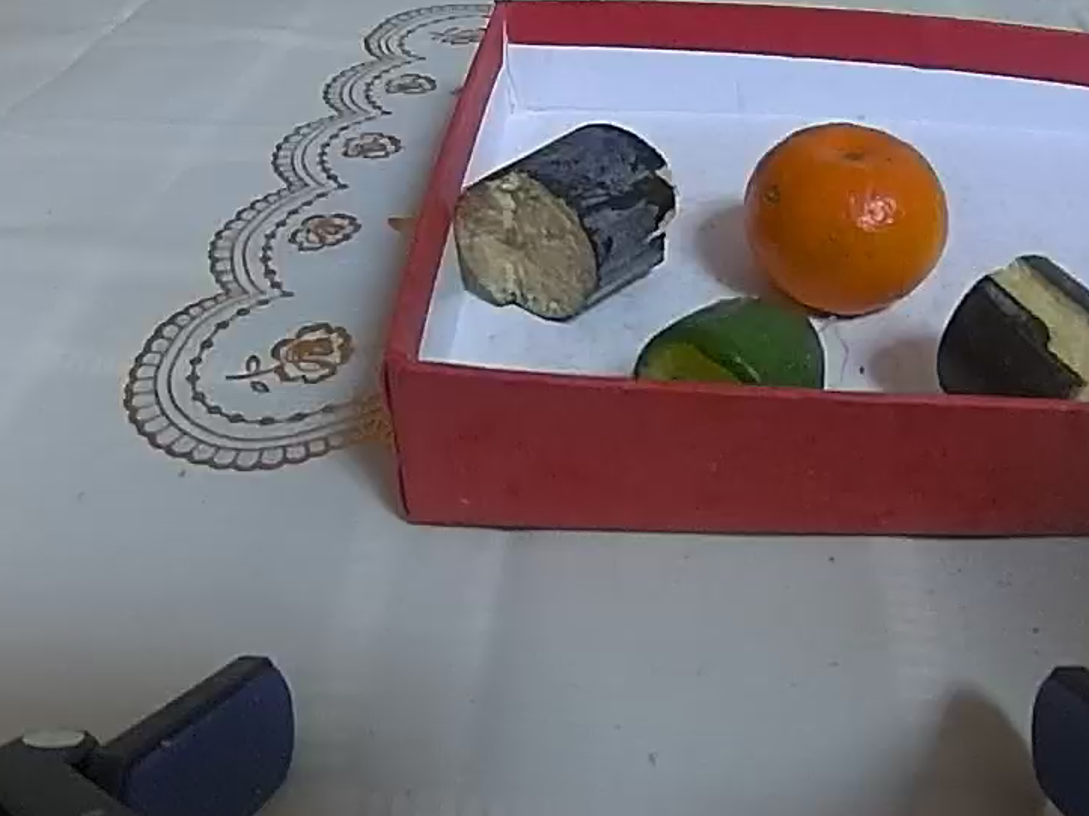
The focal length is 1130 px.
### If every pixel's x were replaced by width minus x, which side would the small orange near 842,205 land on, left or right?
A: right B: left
B

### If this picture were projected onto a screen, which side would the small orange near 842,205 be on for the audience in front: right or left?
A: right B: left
A

